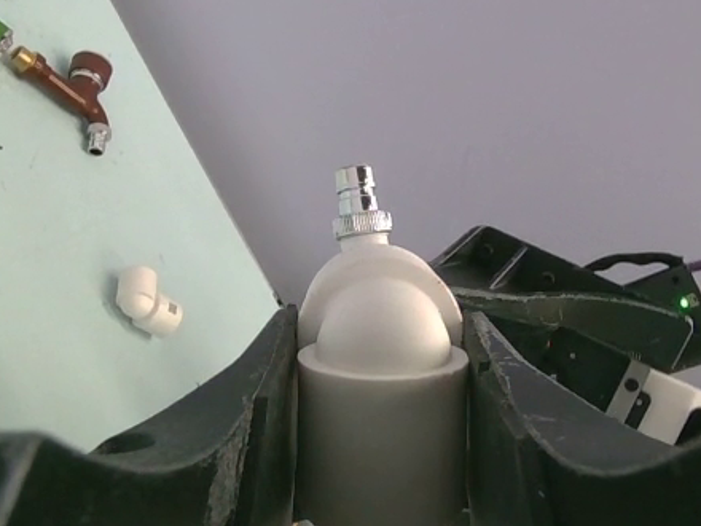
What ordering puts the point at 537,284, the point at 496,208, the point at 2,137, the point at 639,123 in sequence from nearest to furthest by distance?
the point at 537,284 → the point at 2,137 → the point at 639,123 → the point at 496,208

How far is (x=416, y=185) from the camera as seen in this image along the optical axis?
80.6 cm

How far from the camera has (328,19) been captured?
0.769 metres

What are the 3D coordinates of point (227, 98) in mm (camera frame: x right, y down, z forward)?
(-163, -219, 832)

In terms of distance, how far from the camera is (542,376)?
10.0 centimetres

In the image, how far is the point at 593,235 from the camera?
0.772 meters

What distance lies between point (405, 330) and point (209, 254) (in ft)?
2.136

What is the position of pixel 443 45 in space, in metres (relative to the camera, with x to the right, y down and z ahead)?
(0.114, -0.264, 0.743)

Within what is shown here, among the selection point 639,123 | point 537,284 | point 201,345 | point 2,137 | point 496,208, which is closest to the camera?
point 537,284

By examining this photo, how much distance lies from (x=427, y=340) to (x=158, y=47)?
81.7cm

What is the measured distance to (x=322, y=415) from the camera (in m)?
0.118

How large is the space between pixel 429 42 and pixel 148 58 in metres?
0.376

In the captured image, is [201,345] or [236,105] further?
[236,105]

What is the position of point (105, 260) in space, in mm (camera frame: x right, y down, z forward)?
(-227, -3, 595)

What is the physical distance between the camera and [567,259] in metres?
0.788

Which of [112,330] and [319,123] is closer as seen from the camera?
[112,330]

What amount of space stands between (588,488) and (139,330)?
591 mm

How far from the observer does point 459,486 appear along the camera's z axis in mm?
123

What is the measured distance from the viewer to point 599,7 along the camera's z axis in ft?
2.252

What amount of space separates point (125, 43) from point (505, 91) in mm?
461

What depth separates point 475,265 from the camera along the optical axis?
0.878 feet

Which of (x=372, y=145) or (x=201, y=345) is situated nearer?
(x=201, y=345)

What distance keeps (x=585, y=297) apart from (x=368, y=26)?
0.597 meters
